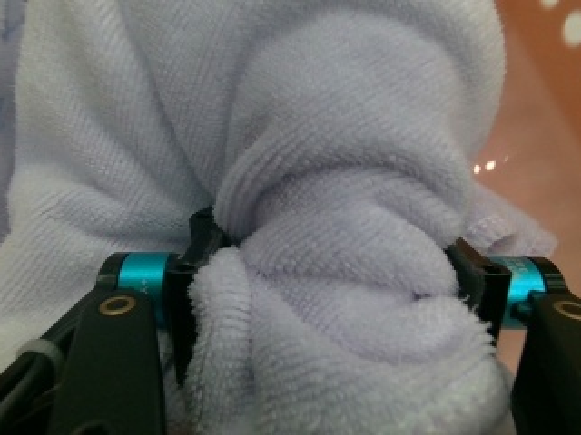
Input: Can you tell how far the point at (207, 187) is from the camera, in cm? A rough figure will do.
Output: 9 cm, roughly.
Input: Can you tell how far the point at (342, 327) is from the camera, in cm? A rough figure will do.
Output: 6 cm, roughly.
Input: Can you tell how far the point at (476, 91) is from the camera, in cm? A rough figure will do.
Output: 8 cm, roughly.
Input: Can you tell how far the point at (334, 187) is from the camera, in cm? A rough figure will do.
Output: 7 cm, roughly.
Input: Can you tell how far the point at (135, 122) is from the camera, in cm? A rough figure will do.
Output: 9 cm, roughly.
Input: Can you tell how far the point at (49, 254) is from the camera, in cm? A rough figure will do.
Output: 9 cm, roughly.
